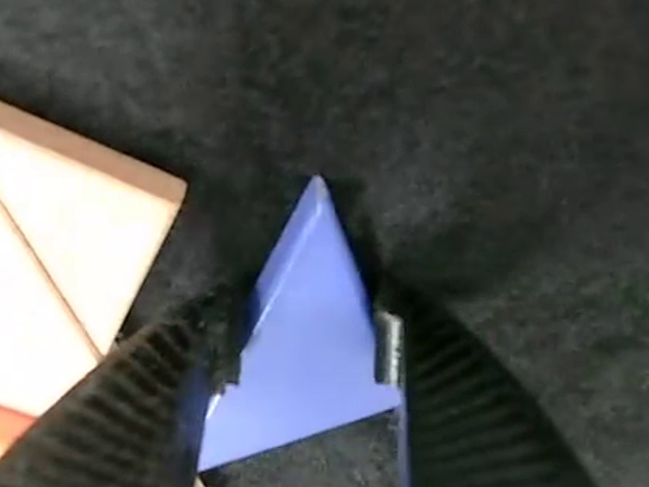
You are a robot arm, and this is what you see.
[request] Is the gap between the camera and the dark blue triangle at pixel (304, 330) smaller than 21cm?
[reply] yes
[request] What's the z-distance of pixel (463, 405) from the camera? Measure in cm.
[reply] 9.9cm
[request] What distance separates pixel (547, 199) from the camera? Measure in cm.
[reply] 11.6cm
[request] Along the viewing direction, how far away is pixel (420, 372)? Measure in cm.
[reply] 10.6cm
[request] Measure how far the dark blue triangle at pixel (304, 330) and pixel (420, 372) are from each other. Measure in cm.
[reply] 2.4cm
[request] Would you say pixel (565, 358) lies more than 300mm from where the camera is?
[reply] no
